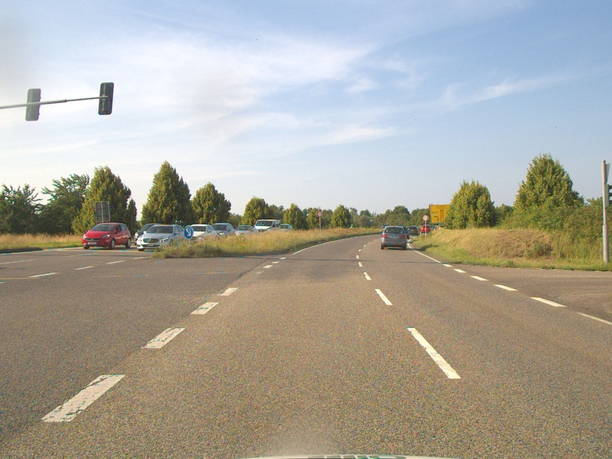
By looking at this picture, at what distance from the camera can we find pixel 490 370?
21.7ft

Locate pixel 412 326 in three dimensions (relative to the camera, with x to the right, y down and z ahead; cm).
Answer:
(165, 143, 950)

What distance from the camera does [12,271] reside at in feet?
65.0

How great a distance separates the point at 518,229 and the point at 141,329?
27942mm

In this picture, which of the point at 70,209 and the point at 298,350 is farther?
the point at 70,209

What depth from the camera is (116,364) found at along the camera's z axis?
6818 millimetres

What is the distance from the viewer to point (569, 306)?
1253 cm

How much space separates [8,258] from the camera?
86.5 ft

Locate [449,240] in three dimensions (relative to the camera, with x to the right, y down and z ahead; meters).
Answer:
(9.95, 0.72, 42.47)

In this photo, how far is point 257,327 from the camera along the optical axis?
30.8 feet

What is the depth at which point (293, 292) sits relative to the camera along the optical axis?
14.4 meters

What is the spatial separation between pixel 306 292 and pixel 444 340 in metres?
6.39

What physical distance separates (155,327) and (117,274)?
33.7 ft

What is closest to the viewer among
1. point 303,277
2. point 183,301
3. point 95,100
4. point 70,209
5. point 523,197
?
point 183,301

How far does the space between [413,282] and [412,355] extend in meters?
10.2

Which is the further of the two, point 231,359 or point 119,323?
point 119,323

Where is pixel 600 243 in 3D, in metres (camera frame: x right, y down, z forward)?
(13.84, 0.61, 28.66)

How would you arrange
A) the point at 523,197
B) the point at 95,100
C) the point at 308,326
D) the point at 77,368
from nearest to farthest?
1. the point at 77,368
2. the point at 308,326
3. the point at 95,100
4. the point at 523,197

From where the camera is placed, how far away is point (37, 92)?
28.6m

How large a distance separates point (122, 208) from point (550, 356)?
64038 mm

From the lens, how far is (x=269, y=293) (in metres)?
13.9

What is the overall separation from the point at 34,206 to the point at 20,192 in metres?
2.35

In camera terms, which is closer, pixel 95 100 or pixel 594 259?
pixel 594 259
